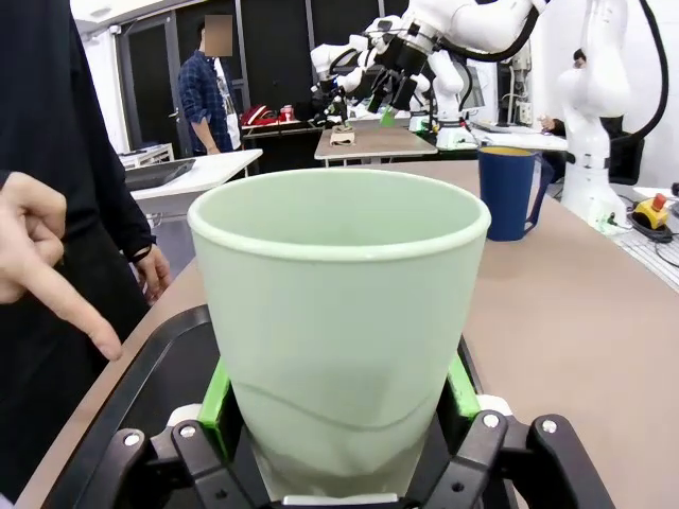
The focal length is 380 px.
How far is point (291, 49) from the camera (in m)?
4.23
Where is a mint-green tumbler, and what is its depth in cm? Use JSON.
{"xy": [337, 270], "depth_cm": 7.0}
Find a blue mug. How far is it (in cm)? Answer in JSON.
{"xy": [505, 169], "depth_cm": 42.5}
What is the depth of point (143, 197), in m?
0.98
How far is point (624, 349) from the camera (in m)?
0.25
